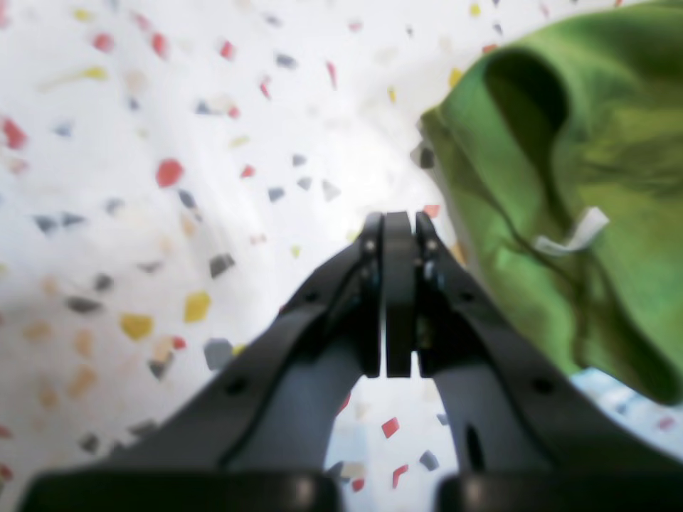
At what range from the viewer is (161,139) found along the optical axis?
0.614 ft

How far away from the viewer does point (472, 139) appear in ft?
0.567

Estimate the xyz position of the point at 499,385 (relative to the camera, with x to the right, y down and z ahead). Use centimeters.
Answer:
(2.7, 2.2, 6.2)

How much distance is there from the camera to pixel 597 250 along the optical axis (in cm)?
16.7

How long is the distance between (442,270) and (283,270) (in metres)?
0.105

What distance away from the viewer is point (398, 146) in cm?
19.3

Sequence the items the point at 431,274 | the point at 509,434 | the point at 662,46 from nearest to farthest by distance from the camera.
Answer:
1. the point at 509,434
2. the point at 431,274
3. the point at 662,46

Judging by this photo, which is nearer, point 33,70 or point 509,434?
point 509,434

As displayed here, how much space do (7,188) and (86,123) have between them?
0.042 metres

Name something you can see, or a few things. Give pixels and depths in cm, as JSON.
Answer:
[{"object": "t-shirt", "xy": [651, 193], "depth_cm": 17.7}, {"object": "white tag", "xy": [590, 227], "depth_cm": 16.3}]

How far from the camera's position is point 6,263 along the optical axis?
0.181 meters

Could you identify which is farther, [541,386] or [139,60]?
[139,60]

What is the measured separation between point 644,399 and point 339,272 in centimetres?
20.5

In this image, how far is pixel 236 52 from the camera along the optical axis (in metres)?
0.192

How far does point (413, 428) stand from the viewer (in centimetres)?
18.4

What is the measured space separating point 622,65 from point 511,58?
0.205 feet

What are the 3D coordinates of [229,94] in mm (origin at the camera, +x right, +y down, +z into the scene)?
(-51, -75, 190)

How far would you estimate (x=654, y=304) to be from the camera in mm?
161
